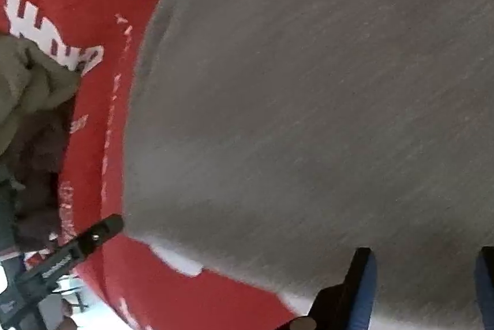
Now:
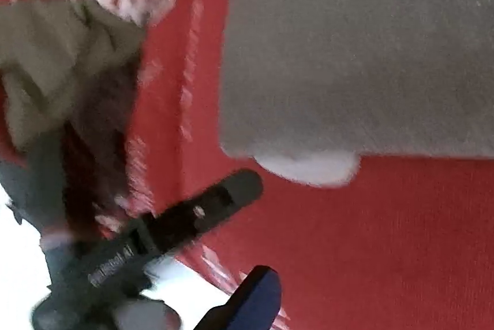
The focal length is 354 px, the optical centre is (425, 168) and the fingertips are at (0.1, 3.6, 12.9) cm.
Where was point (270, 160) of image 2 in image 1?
[156, 248]
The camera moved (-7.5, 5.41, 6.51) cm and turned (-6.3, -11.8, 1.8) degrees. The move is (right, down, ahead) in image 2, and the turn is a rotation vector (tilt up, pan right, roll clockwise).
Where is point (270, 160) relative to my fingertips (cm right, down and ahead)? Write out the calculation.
Same point in image 1: (156, 248)
Lens distortion: too large to triangulate
Depth by eye ≈ 22.7 cm
Right of the camera ≈ -10.7 cm
Down from the camera ≈ -0.6 cm
Offset = (right, down, depth) - fingertips = (-10.7, -0.6, 22.7) - (0.1, 3.6, 12.9) = (-10.8, -4.2, 9.8) cm
Would the fingertips close on that exact spot? no
